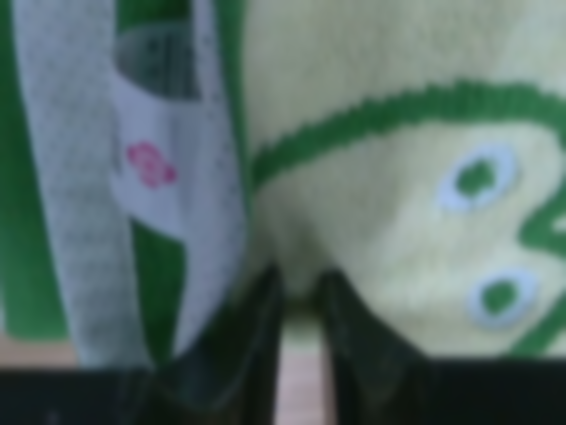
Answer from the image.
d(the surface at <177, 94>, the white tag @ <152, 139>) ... 1.0 cm
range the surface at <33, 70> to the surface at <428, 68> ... 7.9 cm
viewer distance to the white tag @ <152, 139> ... 11.0 cm
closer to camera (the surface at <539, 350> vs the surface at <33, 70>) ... the surface at <33, 70>
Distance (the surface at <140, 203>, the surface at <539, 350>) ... 12.3 cm
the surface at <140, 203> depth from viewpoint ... 11.8 cm
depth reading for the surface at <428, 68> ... 11.9 cm
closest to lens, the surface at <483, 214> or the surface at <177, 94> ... the surface at <177, 94>
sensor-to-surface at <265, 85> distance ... 11.7 cm
